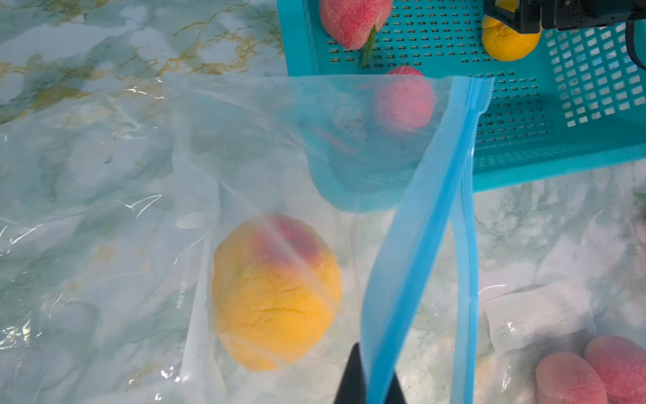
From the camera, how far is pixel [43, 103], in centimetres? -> 29.1
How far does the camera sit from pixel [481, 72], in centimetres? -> 34.7
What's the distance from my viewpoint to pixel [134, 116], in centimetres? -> 29.9
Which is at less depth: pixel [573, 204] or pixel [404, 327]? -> pixel [404, 327]
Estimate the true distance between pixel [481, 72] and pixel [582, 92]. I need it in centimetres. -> 11.7
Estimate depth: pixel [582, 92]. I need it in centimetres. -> 32.9
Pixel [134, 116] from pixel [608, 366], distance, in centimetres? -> 50.4
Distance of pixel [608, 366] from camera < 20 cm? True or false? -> False
